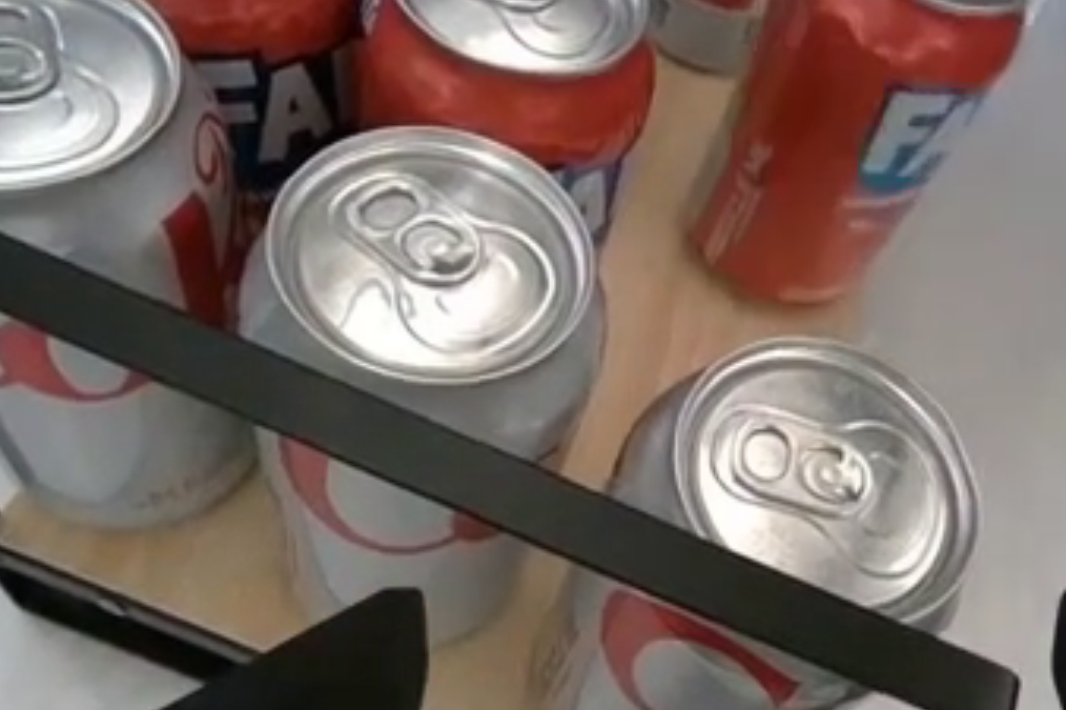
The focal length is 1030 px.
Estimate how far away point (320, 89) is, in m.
0.22
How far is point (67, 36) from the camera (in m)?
0.17
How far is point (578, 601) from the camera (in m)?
0.21
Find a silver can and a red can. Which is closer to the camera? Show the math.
Silver can: at (11, 93), depth: about 16.5 cm
Red can: at (894, 20), depth: about 24.1 cm
Compare the depths: 16.5 < 24.1
Closer to the camera: silver can
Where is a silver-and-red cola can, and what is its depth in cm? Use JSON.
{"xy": [796, 455], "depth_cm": 17.0}
